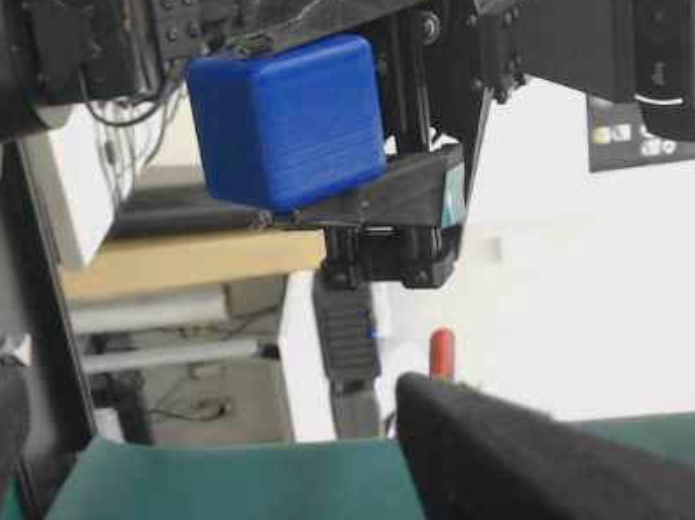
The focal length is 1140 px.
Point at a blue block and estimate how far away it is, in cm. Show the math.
Location: (287, 121)
Edges: (200, 140), (380, 113)
Apparent span = √((380 - 200)² + (140 - 113)²) = 182 px
Actual span ≈ 5.0 cm
Depth = focal length × actual span / apparent span = 1140 × 5.0 / 182 = 31.3 cm
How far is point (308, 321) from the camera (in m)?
1.990
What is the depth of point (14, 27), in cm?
67.3
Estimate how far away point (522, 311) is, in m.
2.153
